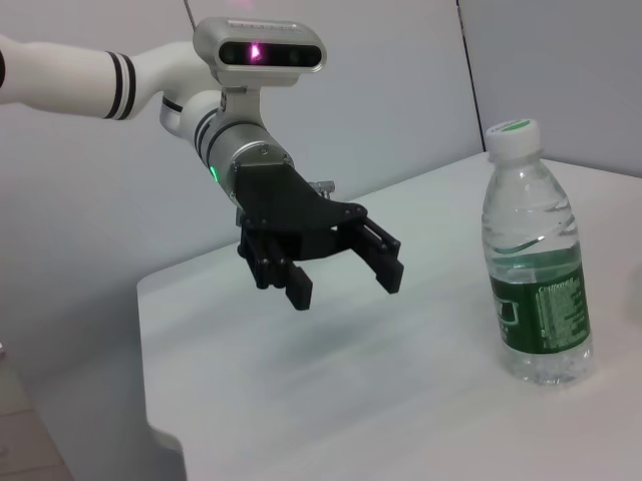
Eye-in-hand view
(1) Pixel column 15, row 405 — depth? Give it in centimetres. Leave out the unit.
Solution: 96.1
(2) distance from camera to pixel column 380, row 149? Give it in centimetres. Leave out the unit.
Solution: 94.6
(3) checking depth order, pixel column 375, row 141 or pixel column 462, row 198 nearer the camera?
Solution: pixel column 462, row 198
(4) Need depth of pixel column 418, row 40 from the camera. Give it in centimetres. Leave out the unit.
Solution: 92.0
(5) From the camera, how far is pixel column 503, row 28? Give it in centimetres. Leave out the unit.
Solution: 85.2
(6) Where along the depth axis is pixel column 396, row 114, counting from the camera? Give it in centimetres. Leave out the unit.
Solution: 94.0
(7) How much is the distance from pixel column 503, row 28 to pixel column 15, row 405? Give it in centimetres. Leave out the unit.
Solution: 92.5
